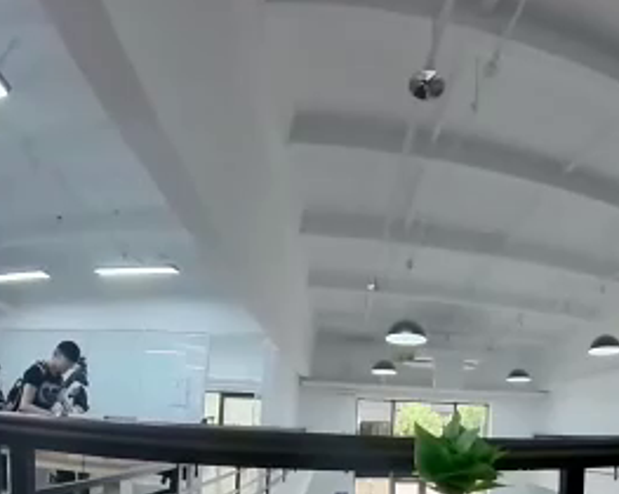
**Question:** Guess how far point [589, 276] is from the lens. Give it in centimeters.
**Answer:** About 406.5 cm.

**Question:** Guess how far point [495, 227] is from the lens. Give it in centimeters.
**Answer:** About 418.9 cm.

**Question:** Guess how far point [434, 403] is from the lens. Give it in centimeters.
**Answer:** About 537.6 cm.

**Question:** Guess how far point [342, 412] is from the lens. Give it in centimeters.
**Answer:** About 547.7 cm.

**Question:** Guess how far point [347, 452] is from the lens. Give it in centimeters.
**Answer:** About 65.0 cm.

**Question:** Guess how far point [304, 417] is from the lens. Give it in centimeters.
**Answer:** About 545.9 cm.

